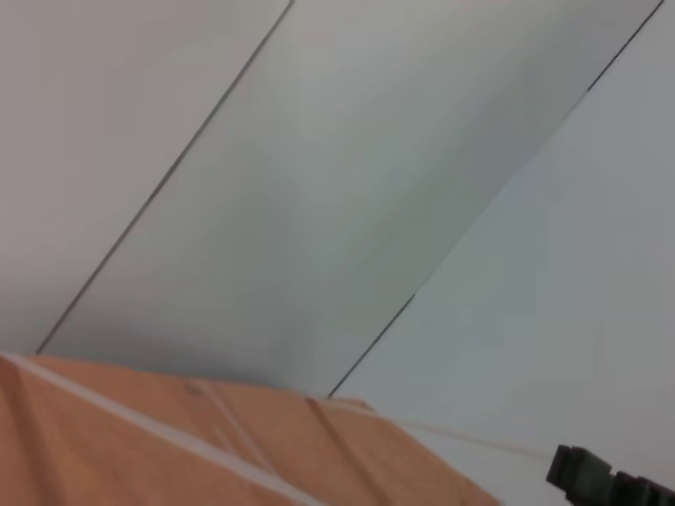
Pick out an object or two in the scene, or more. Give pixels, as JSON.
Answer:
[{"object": "box", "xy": [159, 444]}]

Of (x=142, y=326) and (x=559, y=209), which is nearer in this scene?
(x=142, y=326)

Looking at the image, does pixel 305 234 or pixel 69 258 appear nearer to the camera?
pixel 69 258

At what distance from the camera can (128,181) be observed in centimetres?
56.3

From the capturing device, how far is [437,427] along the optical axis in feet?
2.438

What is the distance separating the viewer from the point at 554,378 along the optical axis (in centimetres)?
69.0

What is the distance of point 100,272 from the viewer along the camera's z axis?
599 millimetres

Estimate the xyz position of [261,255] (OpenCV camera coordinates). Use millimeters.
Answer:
(-72, 0, 668)

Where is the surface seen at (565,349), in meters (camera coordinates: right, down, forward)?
(0.251, 0.100, 0.689)

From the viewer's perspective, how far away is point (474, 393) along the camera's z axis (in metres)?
0.729

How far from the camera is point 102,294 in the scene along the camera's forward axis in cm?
61.1

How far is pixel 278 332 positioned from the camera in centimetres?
73.4

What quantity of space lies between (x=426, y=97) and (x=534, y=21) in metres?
0.134

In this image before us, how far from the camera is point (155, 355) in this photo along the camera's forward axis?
0.674m

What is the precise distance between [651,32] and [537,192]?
20.7cm

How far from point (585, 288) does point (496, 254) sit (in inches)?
4.11

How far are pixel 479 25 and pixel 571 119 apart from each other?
17.4 centimetres

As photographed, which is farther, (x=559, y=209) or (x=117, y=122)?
(x=559, y=209)
